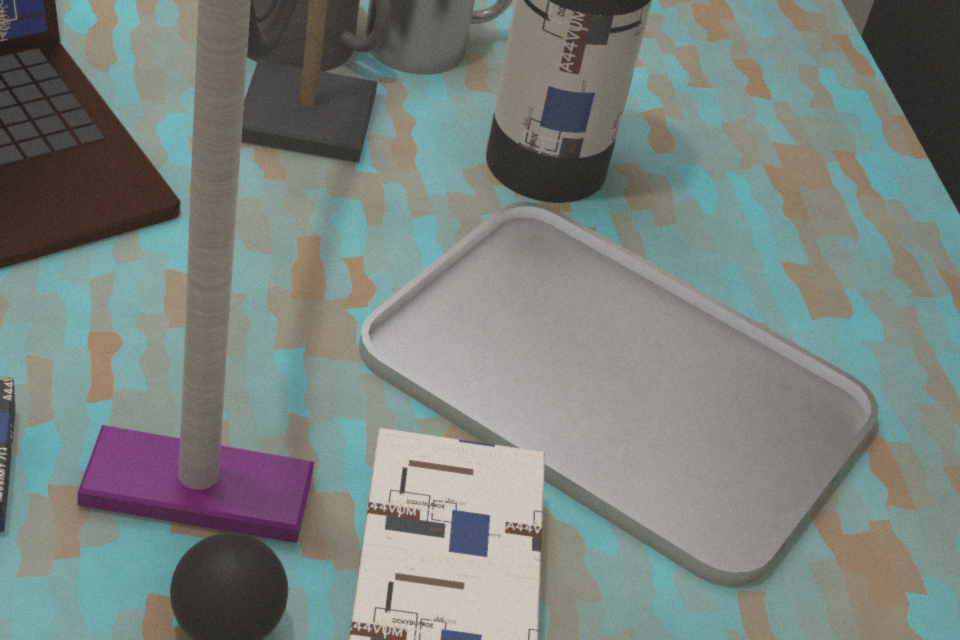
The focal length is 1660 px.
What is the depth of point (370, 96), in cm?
119.0
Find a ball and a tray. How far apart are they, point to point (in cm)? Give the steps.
Ball: pixel (229, 589), depth ≈ 81.3 cm
Tray: pixel (624, 388), depth ≈ 103.1 cm
Gap in the image plane ≈ 23.1 cm
Depth gap = 103.1 − 81.3 = 21.8 cm
Straight-line distance = √(gap in the image plane² + depth gap²) = √(23.1² + 21.8²) = 31.8 cm
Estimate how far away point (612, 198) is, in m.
1.172
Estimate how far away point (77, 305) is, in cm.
101.5
